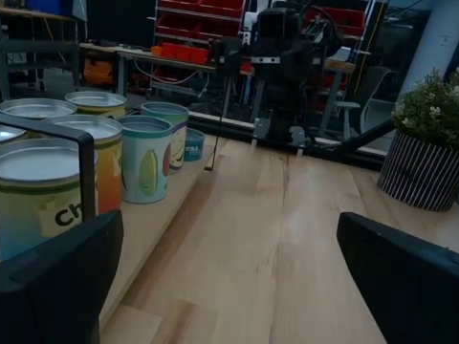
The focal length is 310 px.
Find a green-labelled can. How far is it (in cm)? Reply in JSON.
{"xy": [141, 161], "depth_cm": 33.1}
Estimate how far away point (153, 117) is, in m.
0.375
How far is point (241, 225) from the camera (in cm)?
42.5
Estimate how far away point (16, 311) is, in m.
0.054
